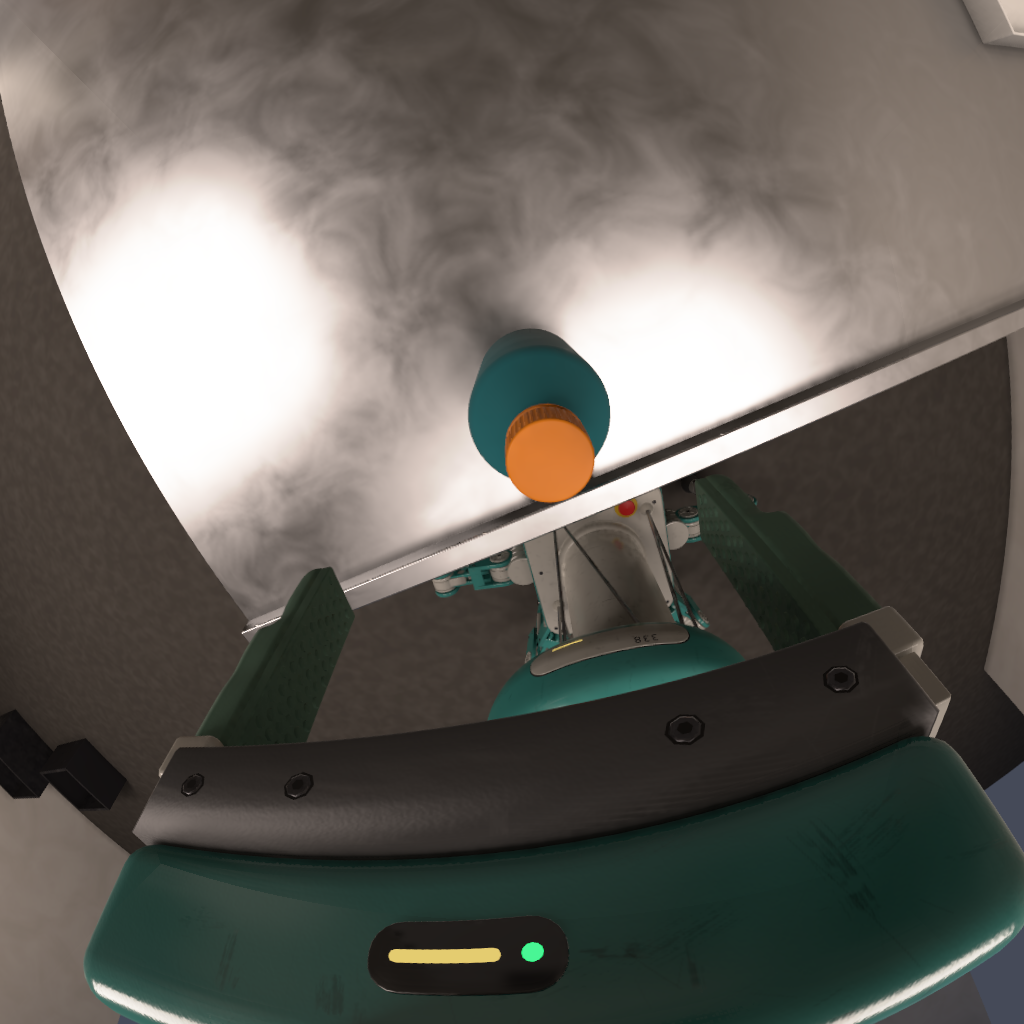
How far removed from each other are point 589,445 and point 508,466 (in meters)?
0.029

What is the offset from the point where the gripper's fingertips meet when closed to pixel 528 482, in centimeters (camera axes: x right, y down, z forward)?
(0.5, -2.3, 3.3)

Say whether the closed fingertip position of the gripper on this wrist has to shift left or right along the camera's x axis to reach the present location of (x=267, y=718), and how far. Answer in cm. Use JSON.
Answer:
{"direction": "left", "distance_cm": 5.5}

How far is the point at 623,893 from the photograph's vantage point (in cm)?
3.8

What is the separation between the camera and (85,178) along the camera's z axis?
0.253 meters

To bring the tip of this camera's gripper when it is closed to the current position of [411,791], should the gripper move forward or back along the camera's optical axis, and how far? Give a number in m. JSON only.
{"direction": "back", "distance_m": 0.096}

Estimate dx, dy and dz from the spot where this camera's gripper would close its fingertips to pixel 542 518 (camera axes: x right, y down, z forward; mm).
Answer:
(20, -8, 209)

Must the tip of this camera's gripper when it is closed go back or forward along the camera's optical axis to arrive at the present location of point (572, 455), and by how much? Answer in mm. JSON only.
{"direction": "forward", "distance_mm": 29}

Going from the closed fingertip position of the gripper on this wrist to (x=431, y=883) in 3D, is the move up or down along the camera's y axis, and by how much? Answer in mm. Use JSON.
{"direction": "down", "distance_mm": 26}

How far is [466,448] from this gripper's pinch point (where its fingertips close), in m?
0.216

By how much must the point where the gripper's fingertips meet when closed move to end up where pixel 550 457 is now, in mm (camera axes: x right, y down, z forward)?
(13, -31, 29)

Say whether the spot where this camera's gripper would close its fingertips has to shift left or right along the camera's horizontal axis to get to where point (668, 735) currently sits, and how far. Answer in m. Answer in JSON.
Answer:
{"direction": "right", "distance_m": 0.017}

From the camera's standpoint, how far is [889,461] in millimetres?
1266

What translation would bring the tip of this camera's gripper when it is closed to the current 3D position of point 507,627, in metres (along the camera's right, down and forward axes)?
(-0.014, 0.321, 1.324)

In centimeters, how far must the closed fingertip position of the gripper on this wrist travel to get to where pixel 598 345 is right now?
22.2

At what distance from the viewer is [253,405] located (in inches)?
13.43

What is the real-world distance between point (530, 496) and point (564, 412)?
0.109 ft

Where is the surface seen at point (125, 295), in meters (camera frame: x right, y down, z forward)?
(-0.298, -0.167, 0.299)

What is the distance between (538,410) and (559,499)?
0.033m

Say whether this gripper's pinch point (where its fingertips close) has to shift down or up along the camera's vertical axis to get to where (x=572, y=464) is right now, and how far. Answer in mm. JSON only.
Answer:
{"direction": "up", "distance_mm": 29}
